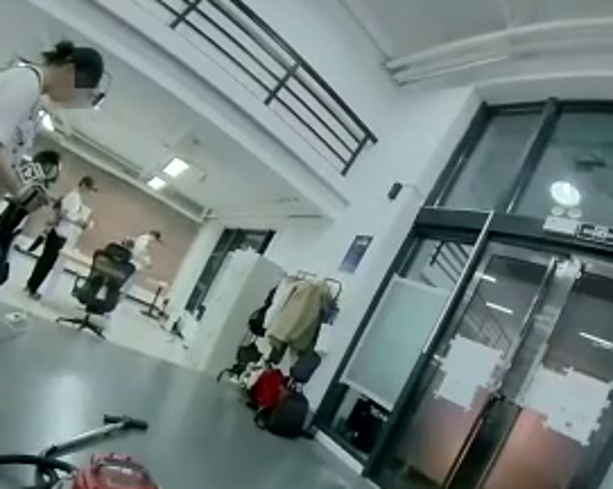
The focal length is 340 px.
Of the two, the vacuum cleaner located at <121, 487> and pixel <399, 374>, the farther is pixel <399, 374>.
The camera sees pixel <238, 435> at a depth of 2.47m.
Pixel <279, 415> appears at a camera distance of 2.86m.
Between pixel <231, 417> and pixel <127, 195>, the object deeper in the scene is pixel <127, 195>.
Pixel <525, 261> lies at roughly 2.57m from the camera.
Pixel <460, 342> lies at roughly 2.61m from the camera.
